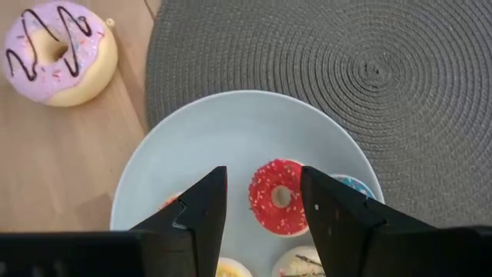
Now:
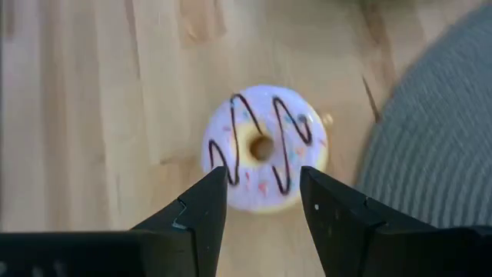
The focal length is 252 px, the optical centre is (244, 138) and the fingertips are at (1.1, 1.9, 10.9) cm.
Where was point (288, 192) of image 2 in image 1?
[78, 74]
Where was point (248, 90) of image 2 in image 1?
[37, 5]
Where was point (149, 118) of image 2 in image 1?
out of view
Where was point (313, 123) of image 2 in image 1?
[91, 20]
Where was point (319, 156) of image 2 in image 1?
[99, 42]
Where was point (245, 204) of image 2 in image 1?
[45, 92]
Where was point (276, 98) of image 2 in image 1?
[59, 6]
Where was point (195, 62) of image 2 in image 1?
out of view
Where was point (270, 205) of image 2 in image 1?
[65, 85]
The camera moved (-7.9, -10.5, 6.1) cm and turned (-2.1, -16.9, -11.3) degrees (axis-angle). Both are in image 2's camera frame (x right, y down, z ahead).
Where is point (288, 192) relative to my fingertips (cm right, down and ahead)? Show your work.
Same point in image 1: (78, 74)
Lens distortion: small
Without the rotation = (78, 74) rotated by (2.1, 16.9, 11.3) degrees = (182, 52)
Shift in y = 52 - 192 = -140 px
Pixels from centre = 52 - 138 = -86 px
Depth = (focal length * move down - pixels from centre * move ahead) / shift = (252 * (-10.5) - (-86) * 6.1) / (-140) = (-2646 - (-524.6)) / (-140) = -2121.4 / (-140) = 15.2 cm
Right of the camera = (x - centre x) * depth / focal length = (288 - 244) * 15.2 / 252 = 2.7 cm
Down from the camera = (y - centre y) * depth / focal length = (192 - 138) * 15.2 / 252 = 3.3 cm
From the fingertips = (right, down, depth) - fingertips = (2.7, 3.3, 15.2) - (1.1, 1.9, 10.9) = (1.6, 1.4, 4.3) cm
Is that point where the fingertips would close? no
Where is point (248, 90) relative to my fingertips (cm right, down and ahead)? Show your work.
Same point in image 1: (37, 5)
Lens distortion: small
Without the rotation = (37, 5) rotated by (2.1, 16.9, 11.3) degrees = (161, -12)
Shift in y = -12 - 90 = -102 px
Pixels from centre = -12 - 138 = -150 px
Depth = (focal length * move down - pixels from centre * move ahead) / shift = (252 * (-10.5) - (-150) * 6.1) / (-102) = (-2646 - (-915)) / (-102) = -1731 / (-102) = 17.0 cm
Right of the camera = (x - centre x) * depth / focal length = (248 - 244) * 17.0 / 252 = 0.3 cm
Down from the camera = (y - centre y) * depth / focal length = (90 - 138) * 17.0 / 252 = -3.2 cm
From the fingertips = (right, down, depth) - fingertips = (0.3, -3.2, 17.0) - (1.1, 1.9, 10.9) = (-0.8, -5.1, 6.1) cm
Is that point where the fingertips would close? no
